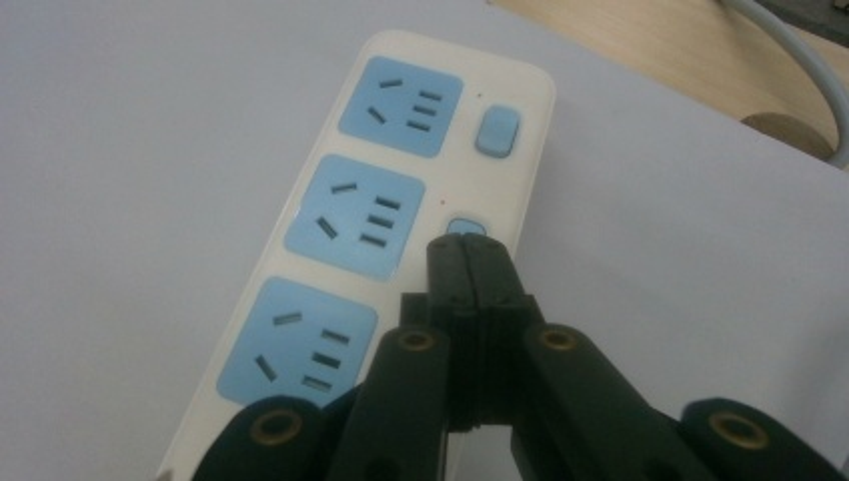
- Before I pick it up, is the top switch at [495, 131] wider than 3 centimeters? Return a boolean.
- False
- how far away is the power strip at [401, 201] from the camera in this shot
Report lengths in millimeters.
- Maybe 133 millimeters.
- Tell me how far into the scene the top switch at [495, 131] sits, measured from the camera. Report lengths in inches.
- Close to 6 inches.
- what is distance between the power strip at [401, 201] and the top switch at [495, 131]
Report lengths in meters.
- The distance is about 0.04 meters.
